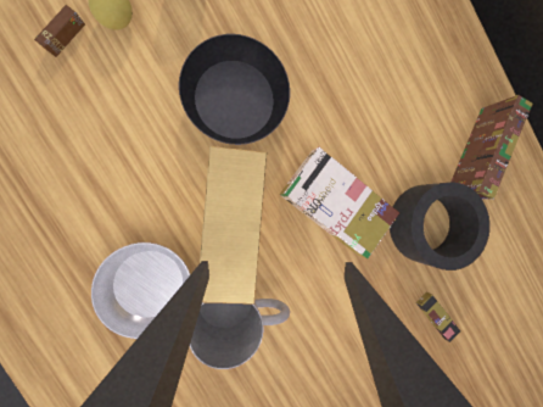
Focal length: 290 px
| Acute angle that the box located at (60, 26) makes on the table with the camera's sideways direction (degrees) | 53° |
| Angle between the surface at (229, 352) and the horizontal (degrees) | 89° |
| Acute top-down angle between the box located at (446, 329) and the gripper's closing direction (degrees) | 50° |
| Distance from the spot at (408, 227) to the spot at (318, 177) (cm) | 13 cm |
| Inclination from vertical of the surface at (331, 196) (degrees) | 90° |
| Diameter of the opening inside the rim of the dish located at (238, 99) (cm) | 12 cm |
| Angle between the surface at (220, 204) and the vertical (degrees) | 90° |
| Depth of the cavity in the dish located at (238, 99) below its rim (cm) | 3 cm |
